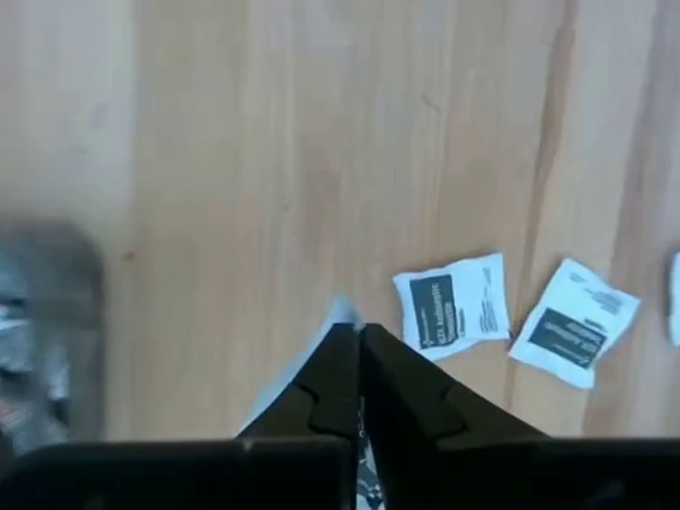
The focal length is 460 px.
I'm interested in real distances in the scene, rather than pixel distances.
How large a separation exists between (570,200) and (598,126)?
0.119 ft

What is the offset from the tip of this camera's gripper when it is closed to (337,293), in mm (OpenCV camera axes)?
(-4, -2, 106)

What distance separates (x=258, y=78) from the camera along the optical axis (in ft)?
0.647

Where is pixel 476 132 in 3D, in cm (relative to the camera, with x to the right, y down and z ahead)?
(6.2, -5.6, 21.4)

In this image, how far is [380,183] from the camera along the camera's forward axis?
0.211 metres

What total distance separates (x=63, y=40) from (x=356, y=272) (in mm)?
160

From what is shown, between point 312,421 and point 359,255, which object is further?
point 359,255

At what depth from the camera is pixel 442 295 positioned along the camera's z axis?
0.223 metres

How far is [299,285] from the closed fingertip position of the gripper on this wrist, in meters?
0.106

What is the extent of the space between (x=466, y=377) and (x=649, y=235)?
114 mm

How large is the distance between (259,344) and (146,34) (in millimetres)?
145

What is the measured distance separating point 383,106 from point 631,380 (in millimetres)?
191

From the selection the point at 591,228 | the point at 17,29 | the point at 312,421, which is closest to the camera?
the point at 312,421

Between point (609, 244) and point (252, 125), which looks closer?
point (252, 125)

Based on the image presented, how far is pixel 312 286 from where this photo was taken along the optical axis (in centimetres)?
21.4

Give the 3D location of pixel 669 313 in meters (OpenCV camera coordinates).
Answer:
(0.168, 0.030, 0.243)

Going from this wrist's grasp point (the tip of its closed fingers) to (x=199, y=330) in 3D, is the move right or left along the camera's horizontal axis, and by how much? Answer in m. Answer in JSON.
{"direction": "left", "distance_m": 0.069}

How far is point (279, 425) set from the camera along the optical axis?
2.39 inches

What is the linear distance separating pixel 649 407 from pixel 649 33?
0.613ft

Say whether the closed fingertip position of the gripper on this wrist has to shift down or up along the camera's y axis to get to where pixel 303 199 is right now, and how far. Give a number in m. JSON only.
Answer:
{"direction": "up", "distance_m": 0.045}

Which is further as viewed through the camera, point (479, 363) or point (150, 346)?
point (479, 363)

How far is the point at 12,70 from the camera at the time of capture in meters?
0.182

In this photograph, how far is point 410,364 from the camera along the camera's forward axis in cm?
8.3

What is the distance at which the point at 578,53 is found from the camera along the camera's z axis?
216 millimetres

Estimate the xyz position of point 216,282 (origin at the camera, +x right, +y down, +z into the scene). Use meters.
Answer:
(-0.057, 0.013, 0.207)

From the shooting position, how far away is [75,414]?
20.1 centimetres

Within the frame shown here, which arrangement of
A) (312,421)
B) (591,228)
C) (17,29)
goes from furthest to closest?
(591,228) → (17,29) → (312,421)
